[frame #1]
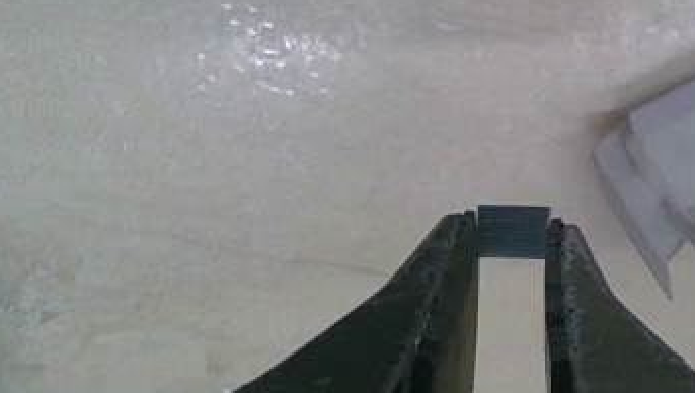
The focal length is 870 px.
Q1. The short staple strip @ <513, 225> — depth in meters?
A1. 0.150

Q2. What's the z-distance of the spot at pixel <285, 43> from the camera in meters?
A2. 0.193

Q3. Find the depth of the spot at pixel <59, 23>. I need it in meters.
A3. 0.200

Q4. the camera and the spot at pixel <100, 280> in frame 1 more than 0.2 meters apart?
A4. yes

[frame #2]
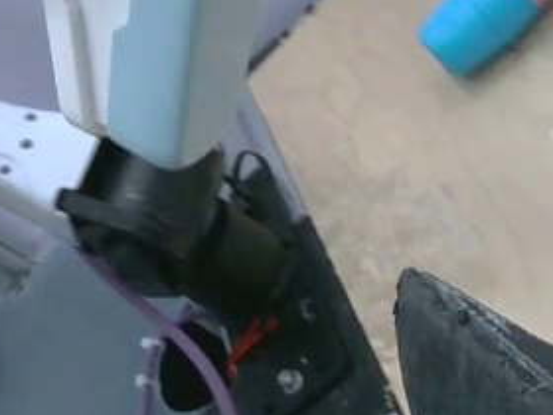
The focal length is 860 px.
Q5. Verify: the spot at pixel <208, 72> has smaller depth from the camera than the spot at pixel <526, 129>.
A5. yes

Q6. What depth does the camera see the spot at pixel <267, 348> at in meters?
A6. 0.514

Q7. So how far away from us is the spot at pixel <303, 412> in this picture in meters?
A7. 0.476

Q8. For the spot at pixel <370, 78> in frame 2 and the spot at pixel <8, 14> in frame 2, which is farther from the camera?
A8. spot at pixel <8, 14> in frame 2

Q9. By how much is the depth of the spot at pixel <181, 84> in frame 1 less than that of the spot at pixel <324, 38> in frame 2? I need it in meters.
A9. 0.464

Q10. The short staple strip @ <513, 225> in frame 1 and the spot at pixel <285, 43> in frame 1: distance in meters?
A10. 0.071

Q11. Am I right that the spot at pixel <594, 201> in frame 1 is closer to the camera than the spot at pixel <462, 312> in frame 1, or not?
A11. no

